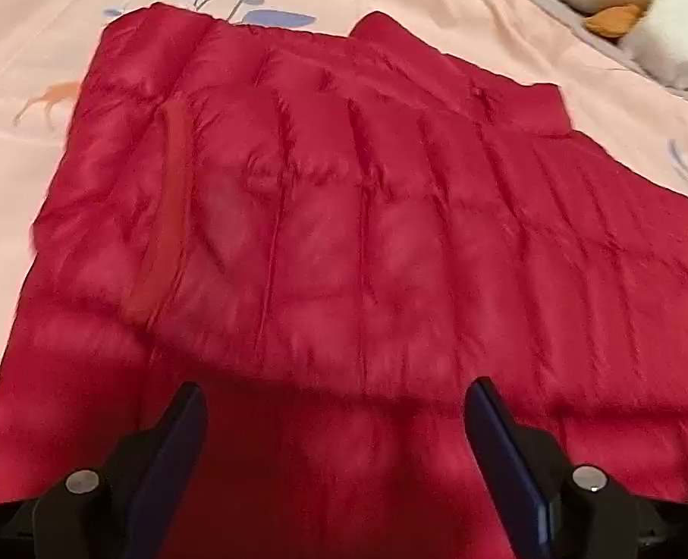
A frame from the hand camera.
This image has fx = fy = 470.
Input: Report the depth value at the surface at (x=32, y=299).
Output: 14.9 cm
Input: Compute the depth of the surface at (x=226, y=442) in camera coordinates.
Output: 14.1 cm
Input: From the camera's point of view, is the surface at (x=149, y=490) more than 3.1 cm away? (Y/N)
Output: Y
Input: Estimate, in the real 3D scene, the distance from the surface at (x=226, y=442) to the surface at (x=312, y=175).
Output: 10.0 cm
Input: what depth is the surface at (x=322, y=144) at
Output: 17.7 cm
